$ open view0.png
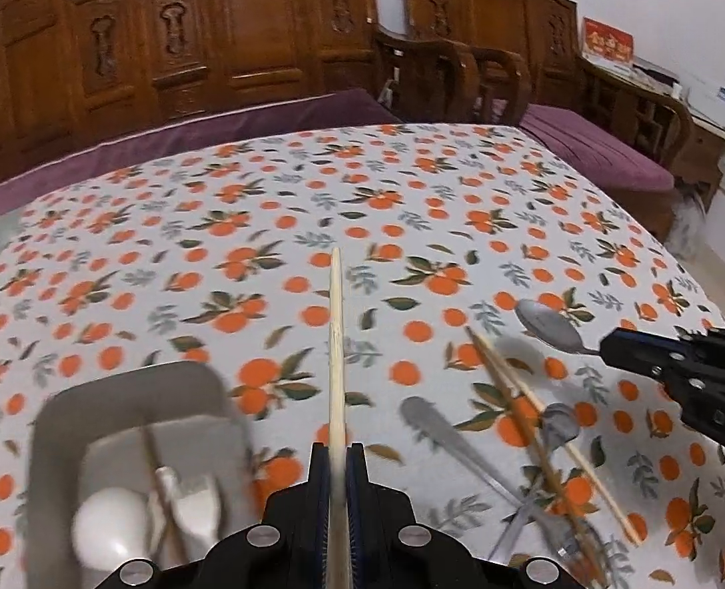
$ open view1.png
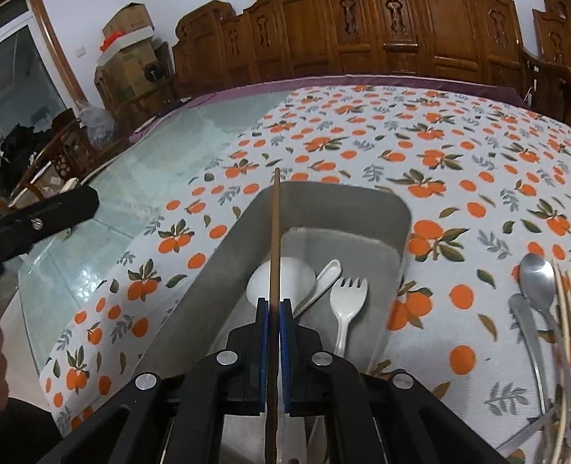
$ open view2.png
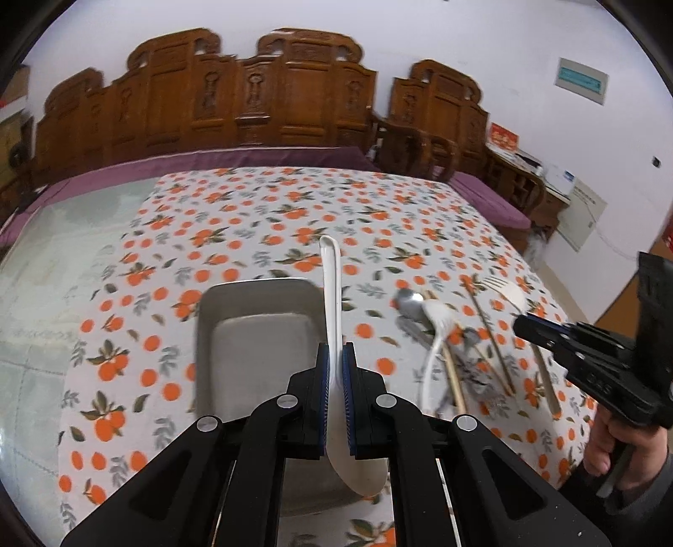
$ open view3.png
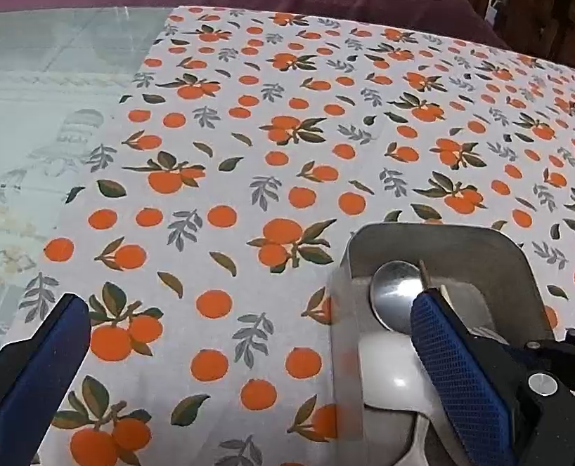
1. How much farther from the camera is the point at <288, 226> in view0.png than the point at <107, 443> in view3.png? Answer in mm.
203 mm
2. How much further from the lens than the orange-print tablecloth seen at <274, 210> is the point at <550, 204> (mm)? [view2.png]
725 mm
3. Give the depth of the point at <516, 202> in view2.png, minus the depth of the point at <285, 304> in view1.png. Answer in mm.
1027 mm
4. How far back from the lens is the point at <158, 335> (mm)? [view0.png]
291 mm
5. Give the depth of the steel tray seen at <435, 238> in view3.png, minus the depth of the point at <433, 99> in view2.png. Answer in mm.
-840 mm
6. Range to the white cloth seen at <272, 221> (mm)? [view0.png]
408 mm
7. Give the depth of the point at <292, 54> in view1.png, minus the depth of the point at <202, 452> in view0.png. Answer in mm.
908 mm
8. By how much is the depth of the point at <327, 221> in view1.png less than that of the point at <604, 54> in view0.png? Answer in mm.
1016 mm
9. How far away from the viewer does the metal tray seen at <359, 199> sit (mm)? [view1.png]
195 mm
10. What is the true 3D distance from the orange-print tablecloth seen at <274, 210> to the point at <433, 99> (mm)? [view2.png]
1313 mm
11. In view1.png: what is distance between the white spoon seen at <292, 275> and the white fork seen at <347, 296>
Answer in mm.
44 mm
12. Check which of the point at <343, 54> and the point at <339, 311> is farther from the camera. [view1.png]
the point at <343, 54>
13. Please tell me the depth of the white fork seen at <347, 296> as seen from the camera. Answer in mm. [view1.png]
165 mm
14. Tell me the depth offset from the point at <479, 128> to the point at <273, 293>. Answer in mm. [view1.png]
-179 mm
